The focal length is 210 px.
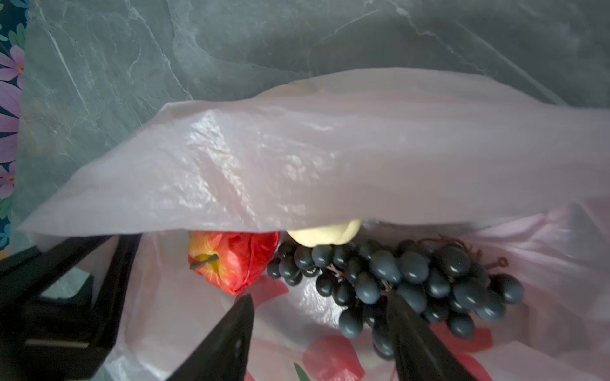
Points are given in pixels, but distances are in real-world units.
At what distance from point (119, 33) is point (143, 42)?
1.63 inches

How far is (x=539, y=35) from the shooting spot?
0.163 m

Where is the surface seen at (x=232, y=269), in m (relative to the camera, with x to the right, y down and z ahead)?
(-0.065, 0.061, 0.162)

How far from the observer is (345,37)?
0.198m

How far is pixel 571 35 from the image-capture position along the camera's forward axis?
158 mm

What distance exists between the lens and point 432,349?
0.202 ft

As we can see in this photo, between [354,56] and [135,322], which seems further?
[354,56]

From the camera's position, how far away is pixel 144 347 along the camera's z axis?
5.45 inches

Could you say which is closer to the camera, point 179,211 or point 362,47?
point 179,211

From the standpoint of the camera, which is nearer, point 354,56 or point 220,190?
point 220,190

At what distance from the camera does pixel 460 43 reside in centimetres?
17.6

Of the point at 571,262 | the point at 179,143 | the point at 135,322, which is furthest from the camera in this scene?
the point at 571,262

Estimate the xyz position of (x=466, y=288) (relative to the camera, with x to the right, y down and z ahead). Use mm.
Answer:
(93, 62, 135)

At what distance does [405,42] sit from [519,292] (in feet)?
0.647

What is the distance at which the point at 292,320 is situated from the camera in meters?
0.219

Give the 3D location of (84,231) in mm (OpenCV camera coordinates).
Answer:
(-108, 20, 98)

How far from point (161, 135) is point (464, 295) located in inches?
7.21

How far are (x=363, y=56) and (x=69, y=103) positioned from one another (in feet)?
1.275

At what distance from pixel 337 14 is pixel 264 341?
0.306 metres

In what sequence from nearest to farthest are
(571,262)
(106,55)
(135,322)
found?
1. (135,322)
2. (571,262)
3. (106,55)

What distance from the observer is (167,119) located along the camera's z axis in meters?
0.087

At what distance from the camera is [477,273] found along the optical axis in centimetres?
14.1

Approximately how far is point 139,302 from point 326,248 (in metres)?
0.135
